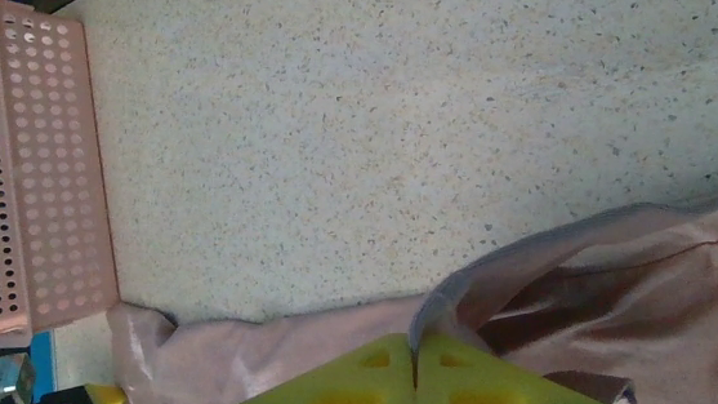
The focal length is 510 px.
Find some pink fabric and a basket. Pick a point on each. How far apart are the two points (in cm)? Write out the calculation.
Pink fabric: at (690, 297), depth ≈ 21.6 cm
Basket: at (48, 181), depth ≈ 47.9 cm
Offset across the image ≈ 47.0 cm
Depth offset = 47.9 - 21.6 = 26.3 cm
Total distance = √(offset across the image² + depth offset²) = √(47.0² + 26.3²) = 53.9 cm
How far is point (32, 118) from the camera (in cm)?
48.0
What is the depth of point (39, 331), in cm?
44.9
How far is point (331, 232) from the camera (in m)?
0.344
